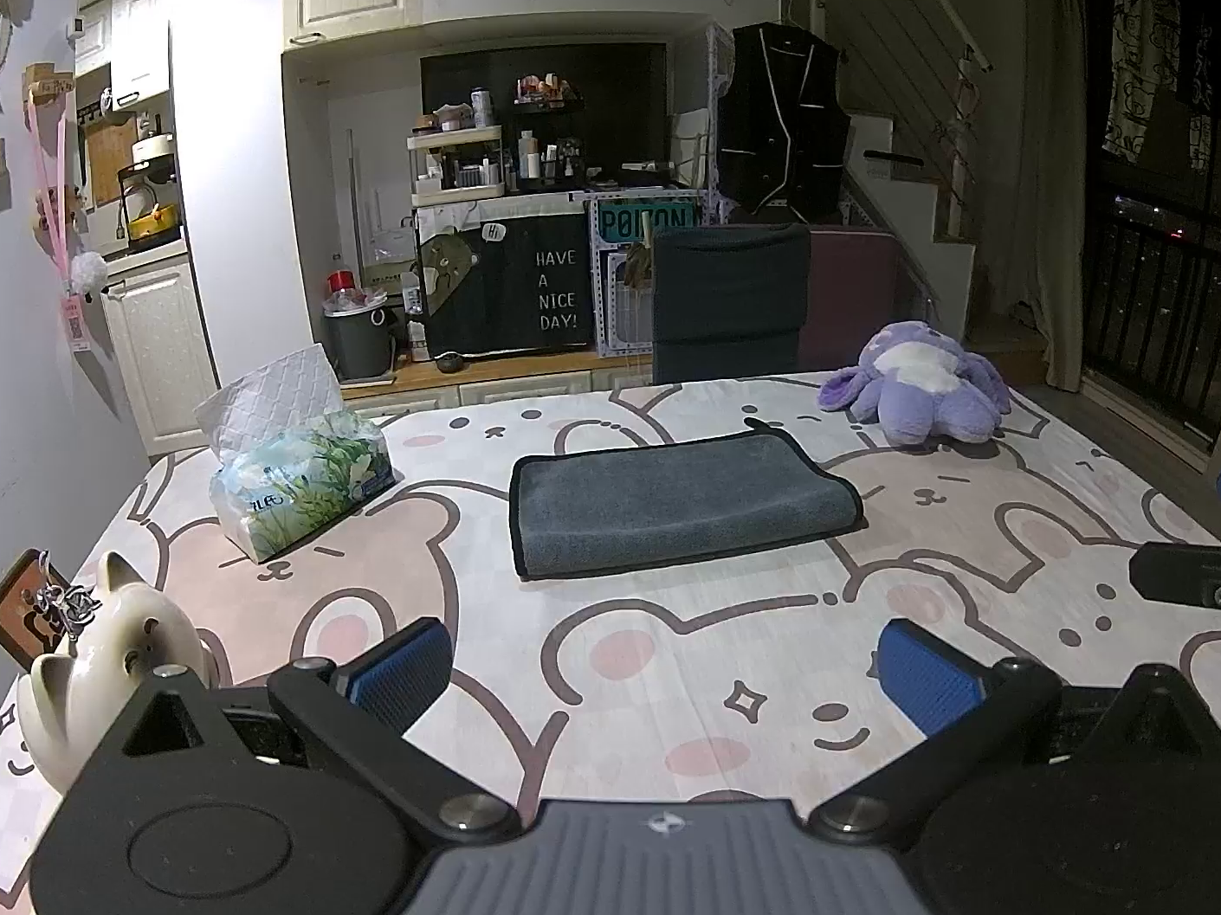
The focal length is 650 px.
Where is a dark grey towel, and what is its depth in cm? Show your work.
Pixel: (681, 502)
Edge pixels: (509, 527), (829, 473)
Apparent size = sqrt((829 - 509)**2 + (527 - 473)**2) = 325 px
Actual size ~ 30.1 cm
Distance = focal length * actual size / apparent size = 650 * 30.1 / 325 = 60.2 cm
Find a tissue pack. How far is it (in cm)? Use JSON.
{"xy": [296, 479], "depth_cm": 51.7}
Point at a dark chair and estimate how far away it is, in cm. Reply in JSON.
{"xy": [729, 306], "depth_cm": 142.9}
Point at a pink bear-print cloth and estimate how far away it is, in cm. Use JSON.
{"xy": [752, 656], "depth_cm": 43.2}
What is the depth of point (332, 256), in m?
2.183
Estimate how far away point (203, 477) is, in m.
0.639
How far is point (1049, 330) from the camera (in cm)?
273.5
